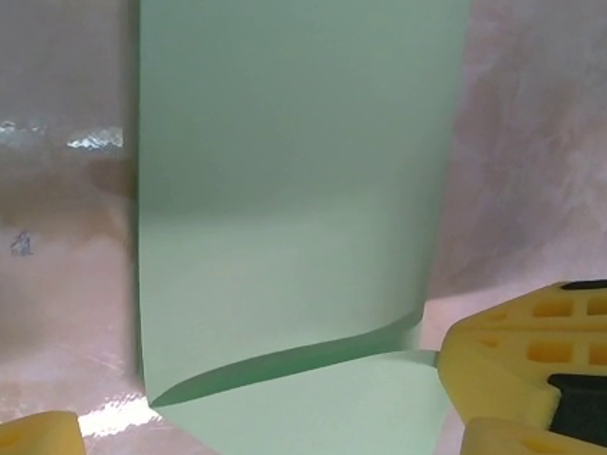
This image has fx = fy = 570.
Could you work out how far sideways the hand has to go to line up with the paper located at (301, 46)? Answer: Right 6 millimeters.
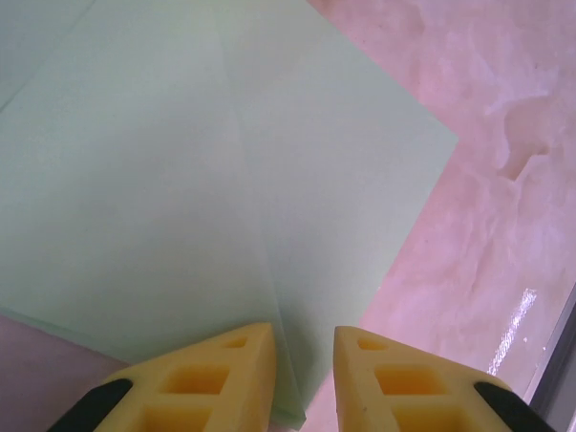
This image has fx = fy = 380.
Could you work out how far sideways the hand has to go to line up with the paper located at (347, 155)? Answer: Right 12 millimeters.
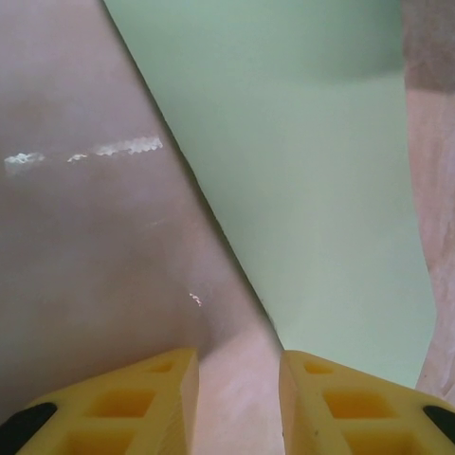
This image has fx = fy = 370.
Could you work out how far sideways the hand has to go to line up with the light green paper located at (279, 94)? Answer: Right 11 millimeters.
